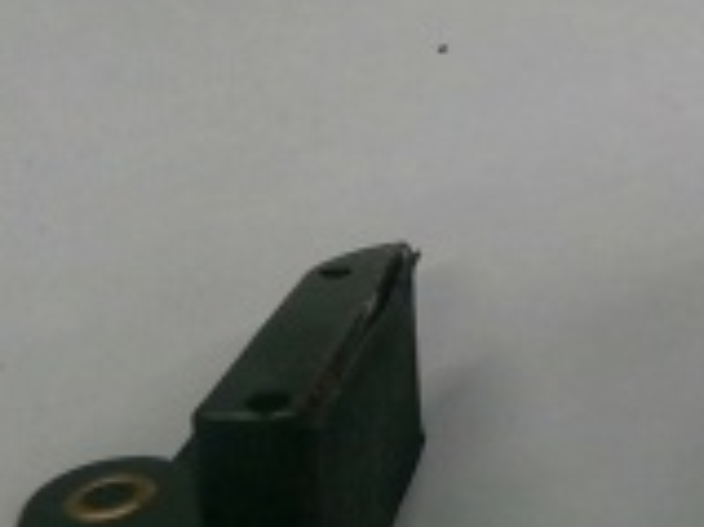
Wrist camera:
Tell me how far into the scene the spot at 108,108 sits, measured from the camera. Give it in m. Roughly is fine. Roughly 0.14 m from the viewpoint.
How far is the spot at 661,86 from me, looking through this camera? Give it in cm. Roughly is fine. Looks like 13 cm.
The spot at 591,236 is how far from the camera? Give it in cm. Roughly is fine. I'd say 12 cm.
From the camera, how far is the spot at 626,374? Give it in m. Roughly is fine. That's 0.11 m.
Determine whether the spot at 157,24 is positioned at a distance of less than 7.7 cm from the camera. no
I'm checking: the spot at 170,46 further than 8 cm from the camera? yes
